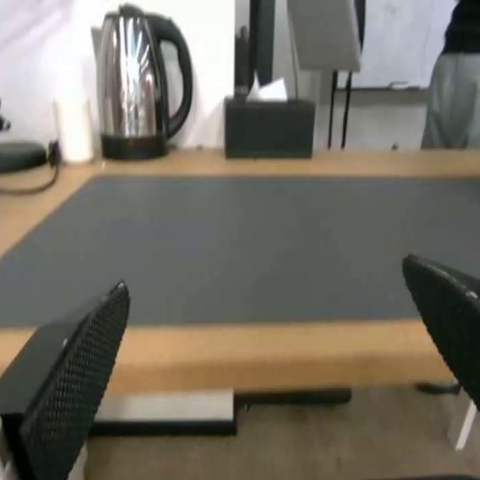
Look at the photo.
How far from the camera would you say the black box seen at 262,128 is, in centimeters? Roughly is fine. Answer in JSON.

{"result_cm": 73}

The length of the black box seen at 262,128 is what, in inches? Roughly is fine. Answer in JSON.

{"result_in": 8}

